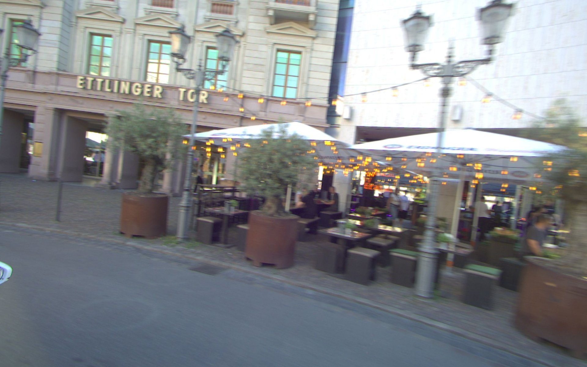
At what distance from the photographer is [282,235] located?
17.6ft

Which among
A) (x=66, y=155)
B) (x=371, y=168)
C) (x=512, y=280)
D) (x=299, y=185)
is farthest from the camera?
(x=66, y=155)

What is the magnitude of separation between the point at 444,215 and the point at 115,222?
11.2 meters

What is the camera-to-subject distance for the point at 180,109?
44.9ft

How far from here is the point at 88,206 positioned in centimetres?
916

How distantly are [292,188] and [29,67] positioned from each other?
15.9 m

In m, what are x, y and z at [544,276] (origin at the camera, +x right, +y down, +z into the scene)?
(3.01, 0.98, 3.64)

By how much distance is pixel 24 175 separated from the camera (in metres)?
15.7

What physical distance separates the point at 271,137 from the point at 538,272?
403 centimetres

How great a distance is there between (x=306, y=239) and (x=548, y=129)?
19.1 ft

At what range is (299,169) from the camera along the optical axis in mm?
5013

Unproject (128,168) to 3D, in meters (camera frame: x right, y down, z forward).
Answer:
(-8.34, -1.13, 15.12)

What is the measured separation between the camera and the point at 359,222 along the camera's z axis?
7.06 metres

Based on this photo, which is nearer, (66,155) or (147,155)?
(147,155)

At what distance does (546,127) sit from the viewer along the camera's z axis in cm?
363

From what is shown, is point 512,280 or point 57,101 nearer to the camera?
point 512,280

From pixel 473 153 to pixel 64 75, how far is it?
16971mm

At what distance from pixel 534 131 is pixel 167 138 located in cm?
643

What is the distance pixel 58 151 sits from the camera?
570 inches

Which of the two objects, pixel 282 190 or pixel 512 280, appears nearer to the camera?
pixel 282 190

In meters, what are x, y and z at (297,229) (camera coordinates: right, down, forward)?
(0.04, 0.68, 5.70)

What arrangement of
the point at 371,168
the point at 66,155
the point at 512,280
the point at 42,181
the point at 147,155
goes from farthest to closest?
the point at 66,155
the point at 42,181
the point at 371,168
the point at 147,155
the point at 512,280

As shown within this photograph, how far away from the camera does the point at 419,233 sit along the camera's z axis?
8.95 metres
